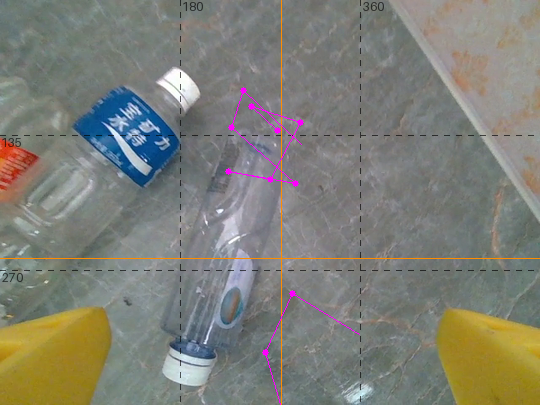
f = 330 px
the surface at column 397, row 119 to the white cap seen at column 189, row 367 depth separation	10 cm
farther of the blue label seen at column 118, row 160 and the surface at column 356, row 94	The surface at column 356, row 94
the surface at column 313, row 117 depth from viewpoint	31 cm
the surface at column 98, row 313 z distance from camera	9 cm
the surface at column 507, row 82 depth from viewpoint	34 cm
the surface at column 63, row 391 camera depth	7 cm
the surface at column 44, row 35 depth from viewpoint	30 cm
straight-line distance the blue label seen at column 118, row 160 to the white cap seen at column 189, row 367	15 cm
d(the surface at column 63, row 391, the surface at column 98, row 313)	2 cm
